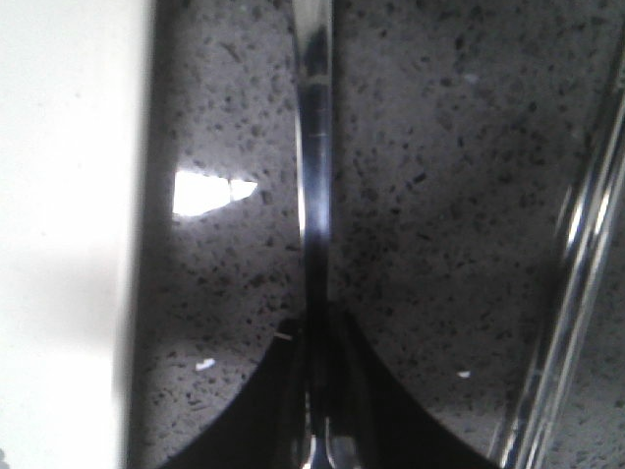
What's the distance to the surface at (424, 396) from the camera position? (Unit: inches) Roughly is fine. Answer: 5 inches
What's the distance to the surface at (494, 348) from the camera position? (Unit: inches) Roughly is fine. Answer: 5 inches
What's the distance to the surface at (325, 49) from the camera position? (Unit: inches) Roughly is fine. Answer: 4 inches
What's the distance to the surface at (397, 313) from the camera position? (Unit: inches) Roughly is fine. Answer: 5 inches
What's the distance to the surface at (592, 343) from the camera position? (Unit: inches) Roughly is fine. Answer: 5 inches
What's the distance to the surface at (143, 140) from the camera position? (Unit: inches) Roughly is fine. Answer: 4 inches
